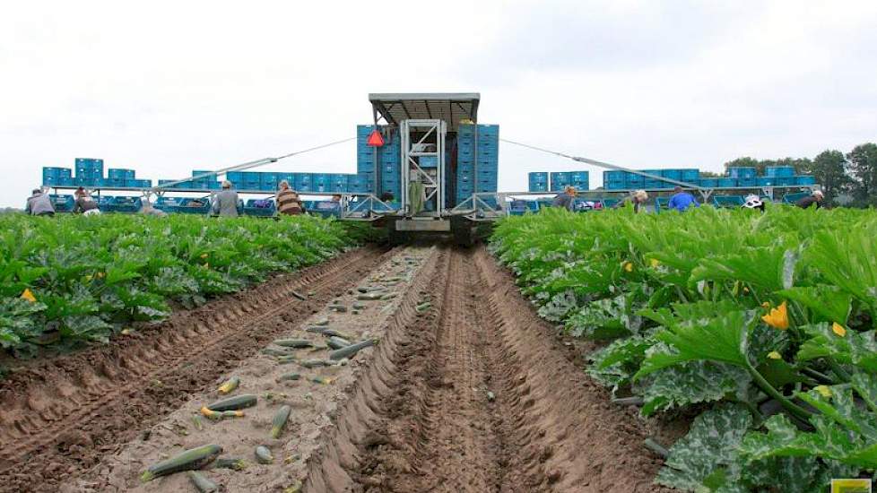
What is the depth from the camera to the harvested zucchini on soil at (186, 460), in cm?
258.6
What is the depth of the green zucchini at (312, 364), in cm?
419.9
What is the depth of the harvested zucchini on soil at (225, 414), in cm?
318.4
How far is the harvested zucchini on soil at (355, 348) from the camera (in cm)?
442.2
